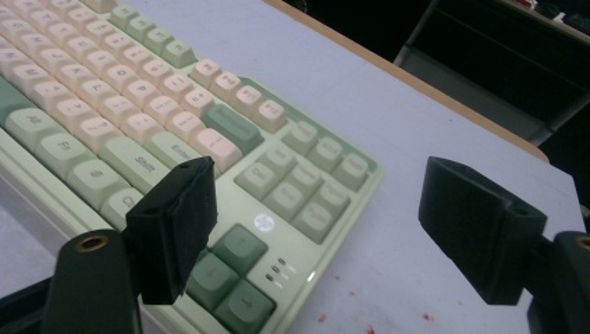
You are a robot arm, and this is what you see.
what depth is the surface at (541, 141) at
1.40 meters

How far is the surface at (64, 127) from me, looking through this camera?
0.16 meters

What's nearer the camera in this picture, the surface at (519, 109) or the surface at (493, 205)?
the surface at (493, 205)

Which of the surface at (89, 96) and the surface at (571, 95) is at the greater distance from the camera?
the surface at (571, 95)

